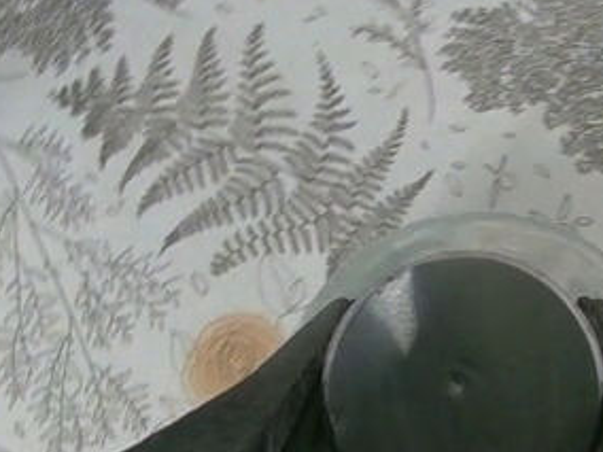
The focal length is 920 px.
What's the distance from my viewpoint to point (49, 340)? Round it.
15 in
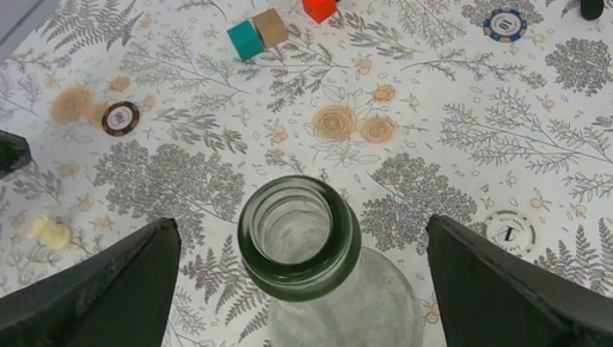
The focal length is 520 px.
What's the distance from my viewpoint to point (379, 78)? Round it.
19 in
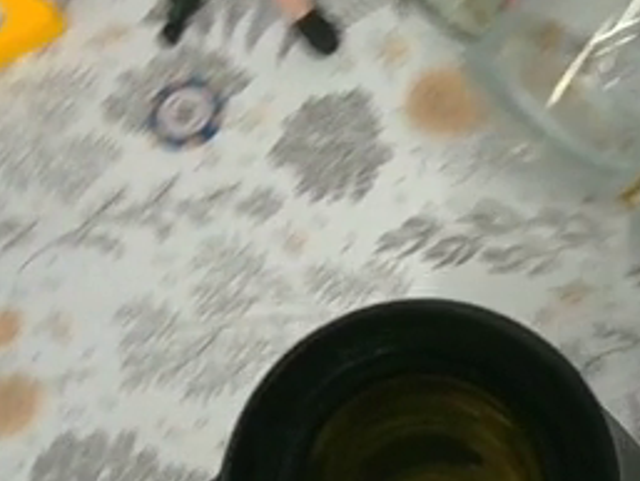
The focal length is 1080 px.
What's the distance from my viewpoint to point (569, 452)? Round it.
4 in
